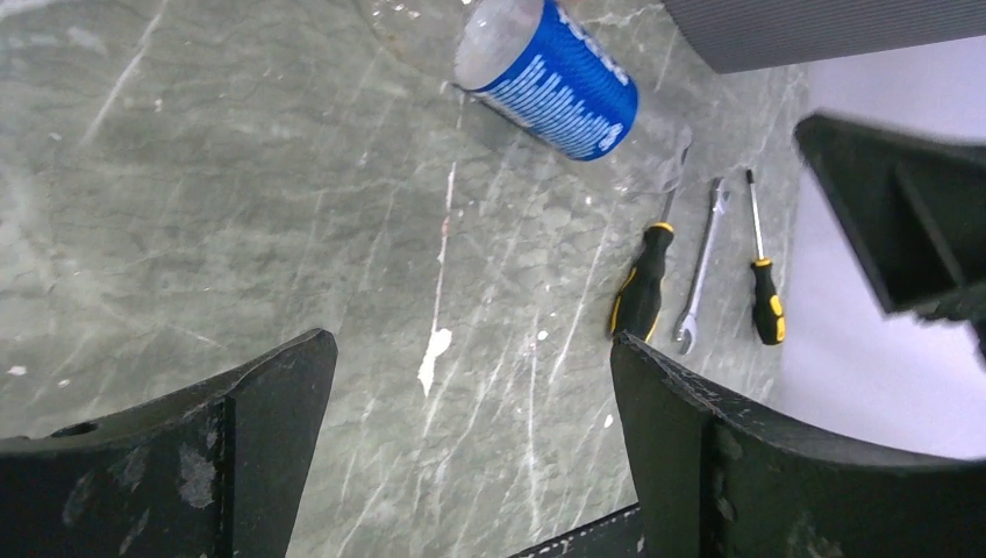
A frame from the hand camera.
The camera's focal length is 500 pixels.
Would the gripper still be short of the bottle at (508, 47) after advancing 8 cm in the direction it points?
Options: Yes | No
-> Yes
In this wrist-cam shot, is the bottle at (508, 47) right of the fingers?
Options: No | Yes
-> Yes
